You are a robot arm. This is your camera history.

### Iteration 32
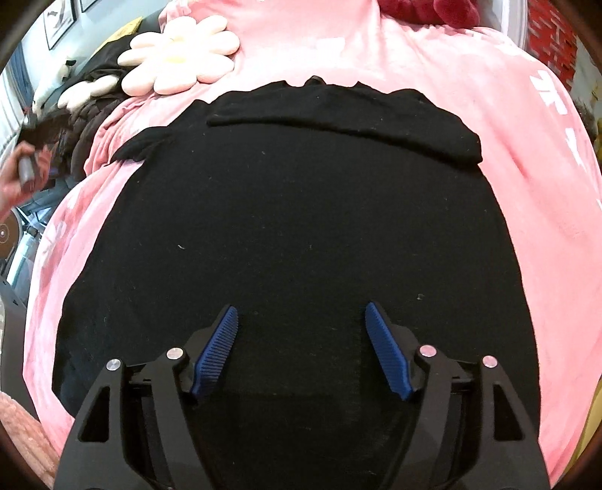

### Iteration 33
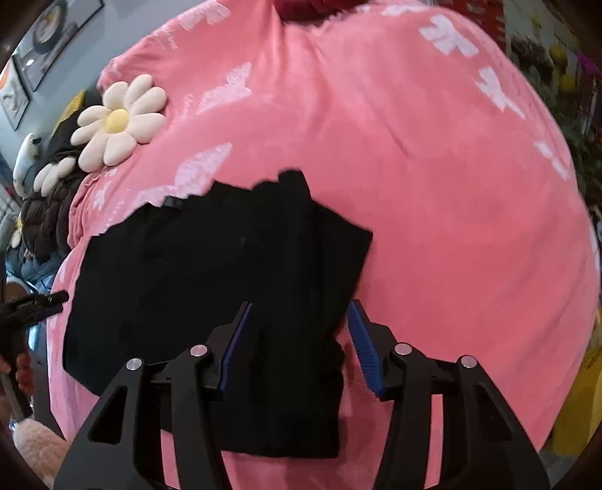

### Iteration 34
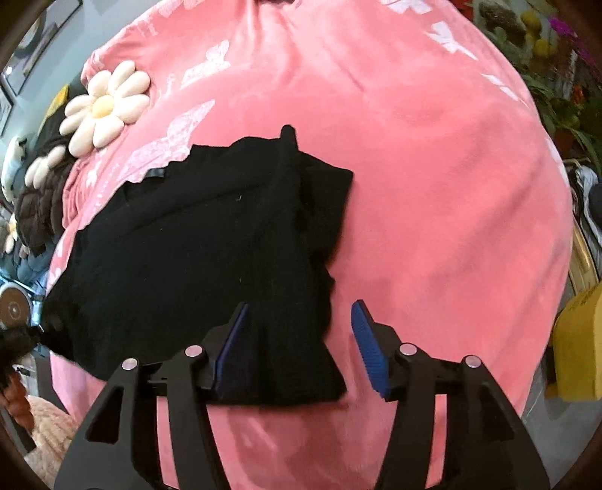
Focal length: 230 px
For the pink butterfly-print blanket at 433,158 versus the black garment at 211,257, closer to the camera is the black garment.
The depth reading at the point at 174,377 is 61 mm.
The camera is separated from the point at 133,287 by 168 mm.
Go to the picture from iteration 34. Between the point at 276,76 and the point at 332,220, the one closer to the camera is the point at 332,220.
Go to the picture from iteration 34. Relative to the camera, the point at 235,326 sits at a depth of 97 mm.
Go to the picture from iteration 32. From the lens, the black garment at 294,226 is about 153 mm away.
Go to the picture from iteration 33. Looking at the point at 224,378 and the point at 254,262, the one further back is the point at 254,262.
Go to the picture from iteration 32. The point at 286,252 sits 143 mm from the camera.
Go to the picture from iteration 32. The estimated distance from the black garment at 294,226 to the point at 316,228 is 15 mm.
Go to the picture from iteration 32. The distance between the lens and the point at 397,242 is 142 mm.
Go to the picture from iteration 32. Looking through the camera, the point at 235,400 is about 101 mm away.
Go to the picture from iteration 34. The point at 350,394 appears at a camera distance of 132 mm.
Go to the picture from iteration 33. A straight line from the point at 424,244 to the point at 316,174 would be 152 mm long.
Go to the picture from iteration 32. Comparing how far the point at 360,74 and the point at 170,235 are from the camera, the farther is the point at 360,74.
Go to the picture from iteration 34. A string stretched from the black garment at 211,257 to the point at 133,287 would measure 90 mm.
